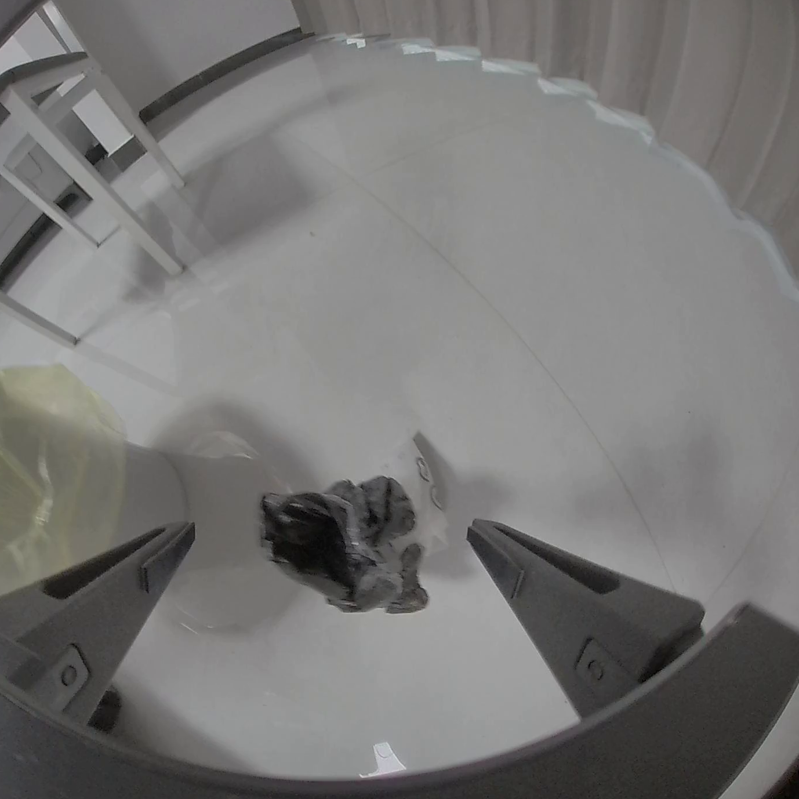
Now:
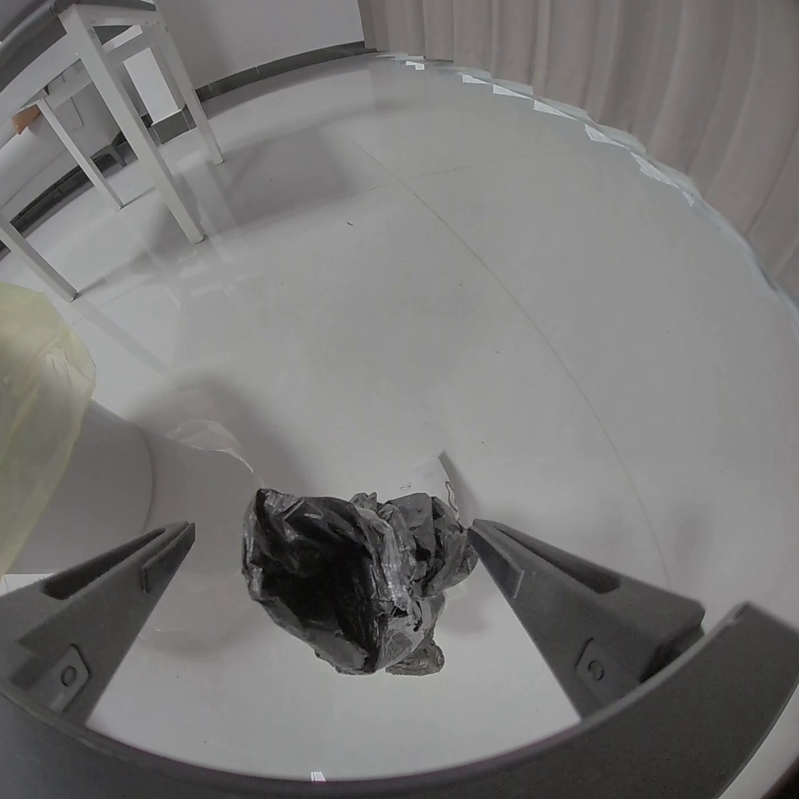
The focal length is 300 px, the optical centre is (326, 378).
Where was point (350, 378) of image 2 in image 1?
[332, 380]
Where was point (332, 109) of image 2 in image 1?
[282, 109]
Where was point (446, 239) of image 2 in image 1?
[403, 233]
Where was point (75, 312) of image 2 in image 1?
[80, 357]
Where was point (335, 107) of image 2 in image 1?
[284, 106]
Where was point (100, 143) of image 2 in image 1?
[61, 185]
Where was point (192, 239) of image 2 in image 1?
[171, 271]
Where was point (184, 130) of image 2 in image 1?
[140, 154]
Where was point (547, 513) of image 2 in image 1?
[514, 471]
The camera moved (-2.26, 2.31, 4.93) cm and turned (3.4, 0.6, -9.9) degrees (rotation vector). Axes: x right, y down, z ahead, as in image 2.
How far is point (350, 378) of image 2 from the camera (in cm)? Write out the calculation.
Match in image 1: (332, 380)
Lens distortion: small
With the camera's turn undone = (332, 380) rotated by (-3.4, -0.6, 9.9) degrees = (327, 398)
Disparity in x = 327 − 350 = -23 px
Pixels from centre = 327 − 326 = 1 px
Depth = (focal length × move right − pixels from centre × move ahead) / disparity = (300 × (-2.26) − 1 × 4.93) / (-23) = (-678 − 4.93) / (-23) = -682.93 / (-23) = 29.7 cm
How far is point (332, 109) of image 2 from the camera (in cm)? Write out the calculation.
Match in image 1: (282, 109)
Lens distortion: too large to triangulate
Depth by eye ≈ 71.6 cm
